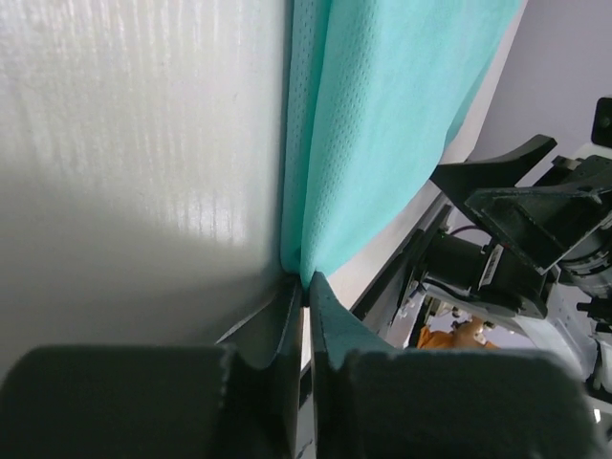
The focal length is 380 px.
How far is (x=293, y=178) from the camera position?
120mm

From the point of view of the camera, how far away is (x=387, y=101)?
0.137 metres

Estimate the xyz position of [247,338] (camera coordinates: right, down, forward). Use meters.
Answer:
(-0.013, 0.022, 0.081)

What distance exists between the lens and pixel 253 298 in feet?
0.430

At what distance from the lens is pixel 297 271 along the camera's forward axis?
140 millimetres

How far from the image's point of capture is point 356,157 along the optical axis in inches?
4.97

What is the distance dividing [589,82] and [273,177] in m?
0.677

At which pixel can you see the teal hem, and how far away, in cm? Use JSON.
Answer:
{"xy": [382, 124], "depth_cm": 14.2}

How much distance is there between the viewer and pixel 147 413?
30mm

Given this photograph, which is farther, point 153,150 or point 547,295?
point 547,295

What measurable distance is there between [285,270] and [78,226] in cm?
8.3

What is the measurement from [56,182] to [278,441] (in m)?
0.060

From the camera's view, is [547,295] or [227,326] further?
[547,295]

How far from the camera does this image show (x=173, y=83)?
2.76 inches

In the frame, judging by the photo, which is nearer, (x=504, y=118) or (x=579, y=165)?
(x=579, y=165)

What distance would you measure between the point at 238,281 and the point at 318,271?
0.038m

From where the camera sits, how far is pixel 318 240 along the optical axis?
0.132m

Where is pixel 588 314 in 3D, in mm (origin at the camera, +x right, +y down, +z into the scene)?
(284, 80, 376)
